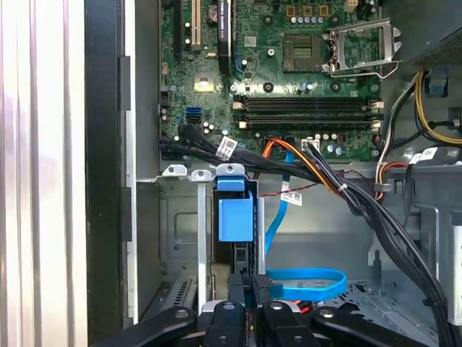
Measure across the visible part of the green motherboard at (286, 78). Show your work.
True size: about 24.2 cm
Edge pixels: (161, 77), (379, 80)
Size in the image = sqrt((379 - 161)^2 + (80 - 77)^2) = 218 px
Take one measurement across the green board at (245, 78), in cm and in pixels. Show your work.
True size: about 24.1 cm
Edge pixels: (161, 78), (378, 80)
Size in the image = sqrt((378 - 161)^2 + (80 - 78)^2) = 217 px
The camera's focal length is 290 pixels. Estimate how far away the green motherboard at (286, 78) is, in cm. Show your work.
Distance from the camera = focal length * true size / size in the image = 290 * 24.2 / 218 = 32.2 cm
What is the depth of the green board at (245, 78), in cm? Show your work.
Distance from the camera = focal length * true size / size in the image = 290 * 24.1 / 217 = 32.2 cm
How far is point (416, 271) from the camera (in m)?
0.21
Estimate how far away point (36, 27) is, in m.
0.34
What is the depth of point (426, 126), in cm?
28.5
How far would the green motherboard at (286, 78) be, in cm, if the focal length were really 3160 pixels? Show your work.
Distance from the camera = focal length * true size / size in the image = 3160 * 24.2 / 218 = 350.8 cm
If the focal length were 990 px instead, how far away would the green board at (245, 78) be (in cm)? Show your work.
Distance from the camera = focal length * true size / size in the image = 990 * 24.1 / 217 = 109.9 cm
